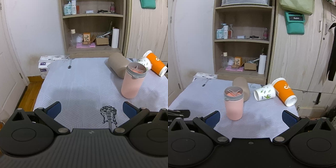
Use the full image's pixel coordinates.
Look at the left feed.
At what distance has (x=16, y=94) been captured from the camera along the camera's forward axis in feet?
3.692

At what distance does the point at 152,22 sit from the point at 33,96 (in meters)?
1.616

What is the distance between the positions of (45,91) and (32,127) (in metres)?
0.311

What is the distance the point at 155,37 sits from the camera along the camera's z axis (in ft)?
1.848

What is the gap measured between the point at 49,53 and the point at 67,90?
3.188 feet

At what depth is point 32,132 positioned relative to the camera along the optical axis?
5.3 cm

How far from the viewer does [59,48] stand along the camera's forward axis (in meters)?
1.103

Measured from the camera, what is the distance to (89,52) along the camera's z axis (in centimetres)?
76.5

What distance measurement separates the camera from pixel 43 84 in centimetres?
38.1

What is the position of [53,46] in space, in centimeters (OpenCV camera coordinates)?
(-37.7, -45.7, 107.7)

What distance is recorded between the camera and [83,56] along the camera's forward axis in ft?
2.556

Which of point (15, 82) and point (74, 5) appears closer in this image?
point (74, 5)

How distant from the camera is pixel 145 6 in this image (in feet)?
1.305

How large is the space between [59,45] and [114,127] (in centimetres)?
108.4

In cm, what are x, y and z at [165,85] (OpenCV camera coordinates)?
(37.1, 1.2, 32.1)

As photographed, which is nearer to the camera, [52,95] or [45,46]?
[52,95]

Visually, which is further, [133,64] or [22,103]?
[22,103]
